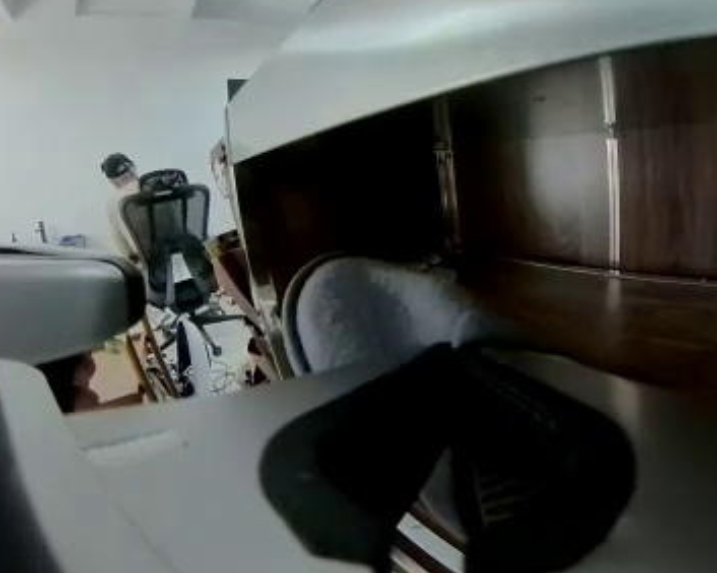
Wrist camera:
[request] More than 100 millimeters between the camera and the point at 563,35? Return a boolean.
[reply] false
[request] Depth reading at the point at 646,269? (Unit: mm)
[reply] 339
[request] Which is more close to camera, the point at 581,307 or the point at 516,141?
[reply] point at 581,307
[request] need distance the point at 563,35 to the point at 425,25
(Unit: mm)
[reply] 55
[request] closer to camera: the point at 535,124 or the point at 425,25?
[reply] point at 425,25
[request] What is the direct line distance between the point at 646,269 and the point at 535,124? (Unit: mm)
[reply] 312
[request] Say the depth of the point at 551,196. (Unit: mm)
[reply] 434
